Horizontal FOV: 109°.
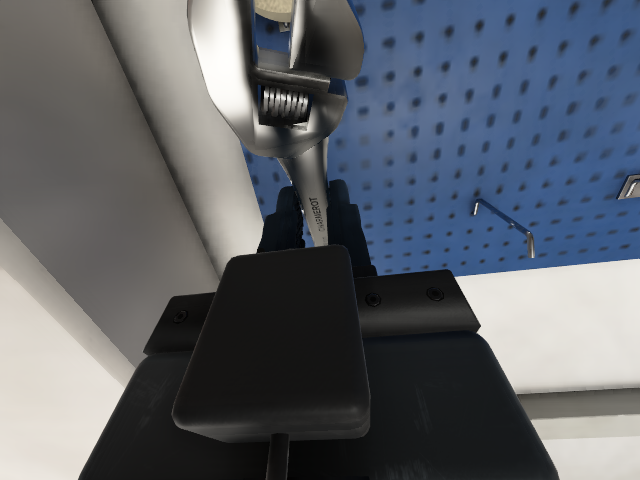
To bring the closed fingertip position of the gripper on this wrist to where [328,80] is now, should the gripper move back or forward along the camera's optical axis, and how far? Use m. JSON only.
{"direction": "back", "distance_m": 0.075}

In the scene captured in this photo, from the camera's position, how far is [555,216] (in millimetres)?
283

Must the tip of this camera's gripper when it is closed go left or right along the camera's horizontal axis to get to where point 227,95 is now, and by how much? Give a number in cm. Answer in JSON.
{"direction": "left", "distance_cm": 3.0}

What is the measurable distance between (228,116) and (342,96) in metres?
0.04

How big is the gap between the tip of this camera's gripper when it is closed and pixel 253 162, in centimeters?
13.8

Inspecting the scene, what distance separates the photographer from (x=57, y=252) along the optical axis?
6.29 inches

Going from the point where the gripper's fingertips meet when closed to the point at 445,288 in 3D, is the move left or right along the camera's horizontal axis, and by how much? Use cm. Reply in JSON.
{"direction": "right", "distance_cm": 4.0}

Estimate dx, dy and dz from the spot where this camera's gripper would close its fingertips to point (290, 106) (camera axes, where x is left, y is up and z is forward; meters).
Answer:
(0.008, 0.024, -0.068)

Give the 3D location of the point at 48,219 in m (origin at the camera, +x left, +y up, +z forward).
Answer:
(0.185, 0.014, 0.157)

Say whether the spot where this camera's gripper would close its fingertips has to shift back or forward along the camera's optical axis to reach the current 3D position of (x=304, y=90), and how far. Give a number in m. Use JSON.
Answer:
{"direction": "back", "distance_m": 0.074}

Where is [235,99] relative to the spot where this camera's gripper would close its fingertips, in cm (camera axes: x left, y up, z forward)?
(2.7, 2.4, -7.3)

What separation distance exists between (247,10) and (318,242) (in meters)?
0.15

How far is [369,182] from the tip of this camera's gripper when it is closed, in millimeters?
132

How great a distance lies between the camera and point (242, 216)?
31.7 centimetres

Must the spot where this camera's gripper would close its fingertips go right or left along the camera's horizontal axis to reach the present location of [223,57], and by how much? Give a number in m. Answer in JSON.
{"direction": "left", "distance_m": 0.027}

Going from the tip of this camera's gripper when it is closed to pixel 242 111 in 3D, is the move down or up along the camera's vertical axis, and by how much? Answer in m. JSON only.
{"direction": "up", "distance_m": 0.023}

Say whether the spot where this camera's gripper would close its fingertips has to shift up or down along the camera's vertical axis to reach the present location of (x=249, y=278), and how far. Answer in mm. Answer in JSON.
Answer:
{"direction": "down", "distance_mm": 35}

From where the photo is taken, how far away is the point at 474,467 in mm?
41

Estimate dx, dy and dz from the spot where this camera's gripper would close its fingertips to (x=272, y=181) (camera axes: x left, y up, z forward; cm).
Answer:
(5.2, 4.2, 11.2)
